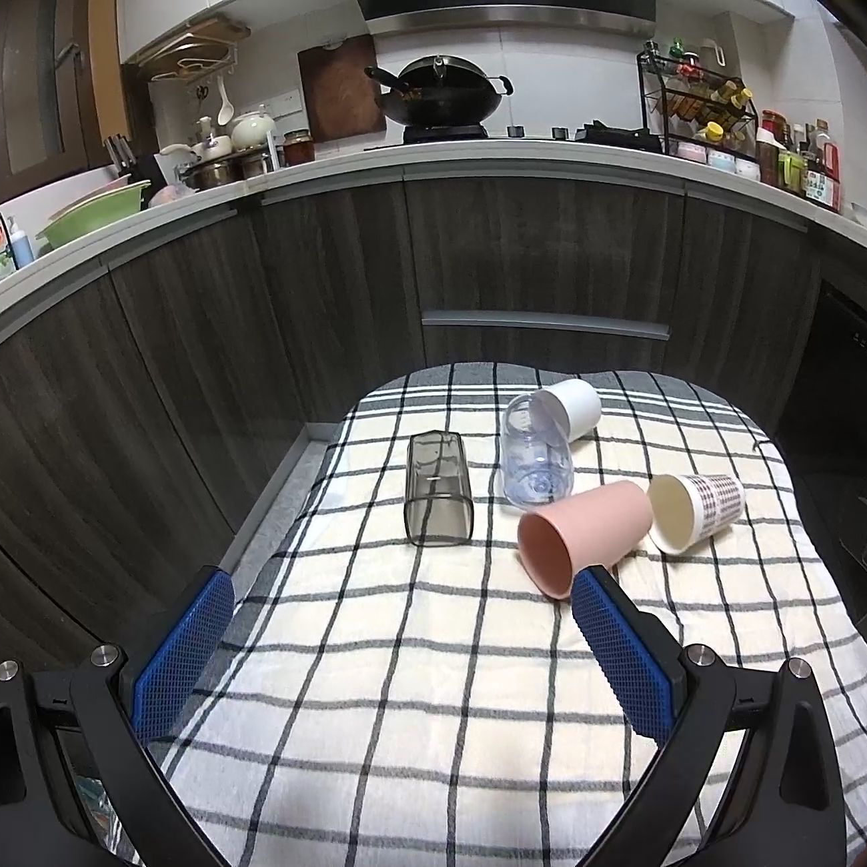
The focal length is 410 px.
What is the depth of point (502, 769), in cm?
20.1
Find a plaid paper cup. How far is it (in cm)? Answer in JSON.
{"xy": [697, 510], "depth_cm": 26.8}
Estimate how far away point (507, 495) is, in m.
0.378
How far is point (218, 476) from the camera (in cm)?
82.4
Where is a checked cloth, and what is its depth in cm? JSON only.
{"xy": [407, 667], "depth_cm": 27.1}
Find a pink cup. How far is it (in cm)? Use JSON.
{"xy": [583, 533], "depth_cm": 26.9}
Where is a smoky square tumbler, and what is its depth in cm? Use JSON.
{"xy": [437, 490], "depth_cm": 32.1}
